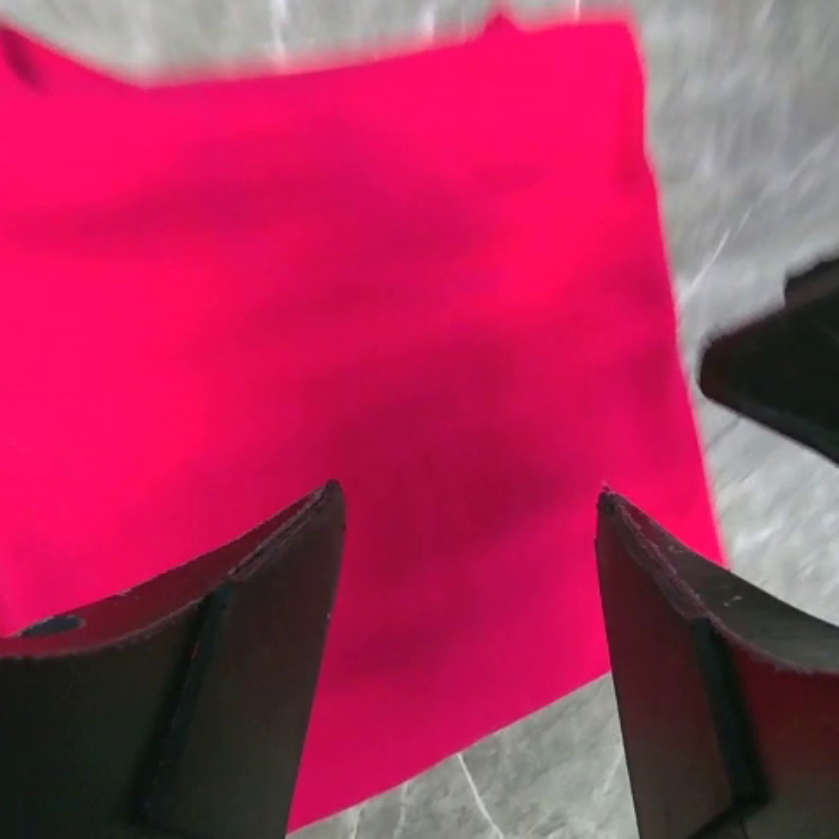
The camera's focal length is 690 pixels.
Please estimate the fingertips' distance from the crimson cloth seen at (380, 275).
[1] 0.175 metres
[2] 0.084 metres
2
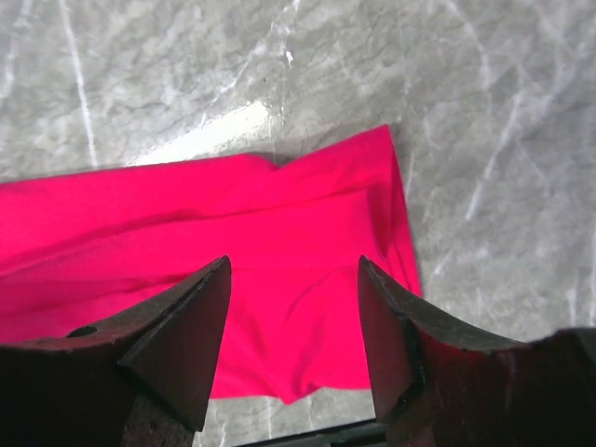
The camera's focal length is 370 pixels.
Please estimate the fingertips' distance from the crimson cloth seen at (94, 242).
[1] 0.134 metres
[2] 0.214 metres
2
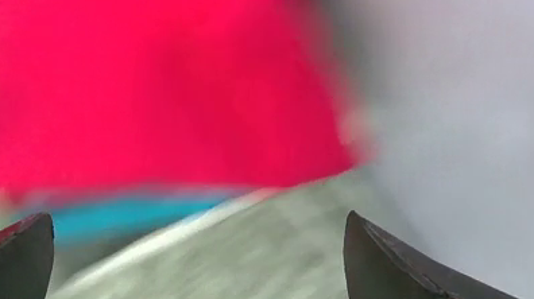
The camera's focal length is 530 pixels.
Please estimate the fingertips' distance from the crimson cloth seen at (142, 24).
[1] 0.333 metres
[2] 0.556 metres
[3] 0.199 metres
3
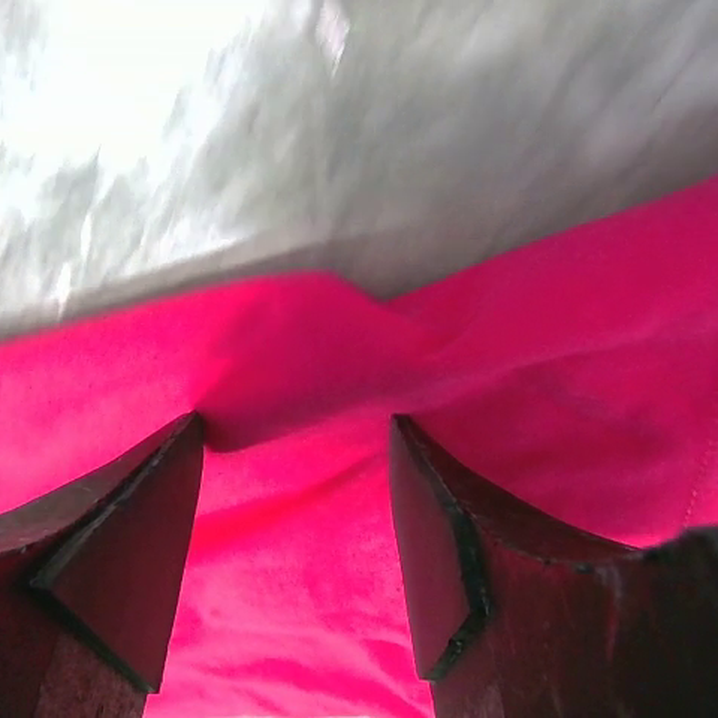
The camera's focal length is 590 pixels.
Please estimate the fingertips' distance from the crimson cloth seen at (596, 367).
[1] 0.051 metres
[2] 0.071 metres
2
